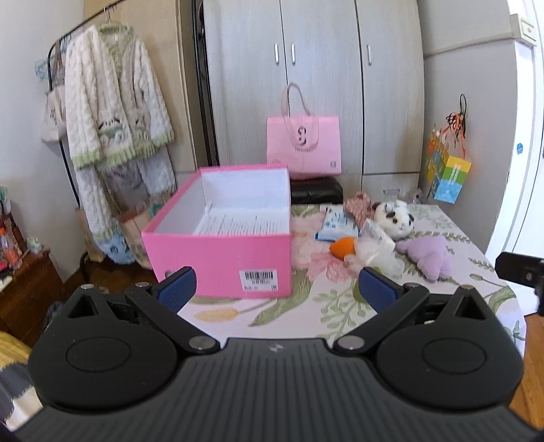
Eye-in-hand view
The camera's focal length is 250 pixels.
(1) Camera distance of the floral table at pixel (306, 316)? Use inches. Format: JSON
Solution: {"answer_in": 12.5}
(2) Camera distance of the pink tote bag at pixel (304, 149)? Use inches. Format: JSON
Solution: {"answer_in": 41.4}
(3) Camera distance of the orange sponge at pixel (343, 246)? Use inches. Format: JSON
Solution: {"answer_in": 16.1}
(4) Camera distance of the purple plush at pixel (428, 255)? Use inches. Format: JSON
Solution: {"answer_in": 14.1}
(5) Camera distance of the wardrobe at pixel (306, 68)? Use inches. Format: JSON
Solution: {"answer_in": 39.8}
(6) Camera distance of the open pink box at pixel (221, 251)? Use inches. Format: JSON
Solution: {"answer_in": 12.3}
